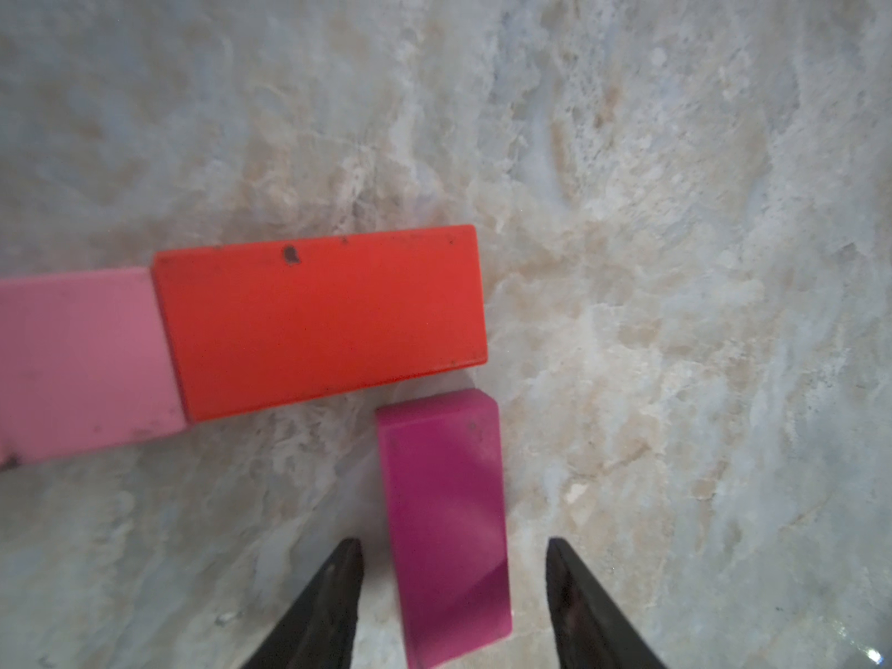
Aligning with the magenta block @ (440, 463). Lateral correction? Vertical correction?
0.3 cm left and 2.4 cm up.

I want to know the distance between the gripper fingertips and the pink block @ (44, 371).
9.0 cm.

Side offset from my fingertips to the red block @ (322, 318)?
2.7 cm left.

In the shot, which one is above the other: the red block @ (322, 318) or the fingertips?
The red block @ (322, 318).

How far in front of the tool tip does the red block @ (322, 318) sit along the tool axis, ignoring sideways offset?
0.7 cm.

